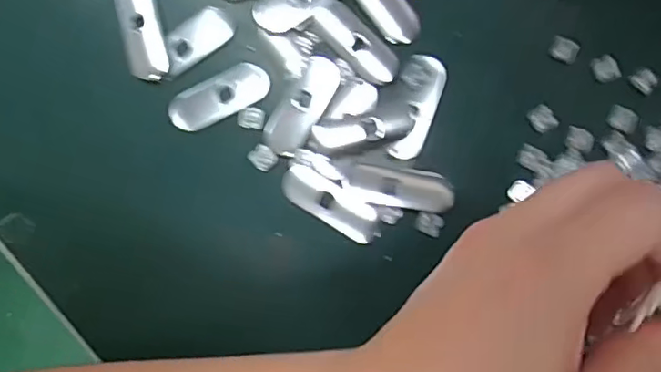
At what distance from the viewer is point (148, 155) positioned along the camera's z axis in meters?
0.29

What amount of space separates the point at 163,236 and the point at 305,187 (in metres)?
0.08

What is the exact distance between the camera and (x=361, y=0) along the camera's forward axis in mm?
286

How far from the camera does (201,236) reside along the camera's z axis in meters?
0.29

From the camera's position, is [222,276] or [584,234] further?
[222,276]

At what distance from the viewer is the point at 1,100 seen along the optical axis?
0.988ft

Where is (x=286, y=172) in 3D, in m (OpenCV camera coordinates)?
(-0.022, -0.006, 0.282)

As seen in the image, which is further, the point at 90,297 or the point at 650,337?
the point at 90,297

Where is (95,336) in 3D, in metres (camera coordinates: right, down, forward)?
(-0.116, 0.074, 0.285)

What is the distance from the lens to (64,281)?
0.29 meters

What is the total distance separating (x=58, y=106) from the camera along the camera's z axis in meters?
0.30

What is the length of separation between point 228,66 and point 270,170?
5.7cm

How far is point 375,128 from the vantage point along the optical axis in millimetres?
279

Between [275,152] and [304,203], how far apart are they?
0.095 ft

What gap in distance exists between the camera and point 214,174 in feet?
0.94

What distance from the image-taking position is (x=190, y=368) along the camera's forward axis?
0.23 meters

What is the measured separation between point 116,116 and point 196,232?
7.3 centimetres

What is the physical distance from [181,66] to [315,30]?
70 mm

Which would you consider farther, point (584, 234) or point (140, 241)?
point (140, 241)

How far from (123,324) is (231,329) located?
2.14 inches

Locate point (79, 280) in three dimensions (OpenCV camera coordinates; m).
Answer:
(-0.126, 0.047, 0.290)
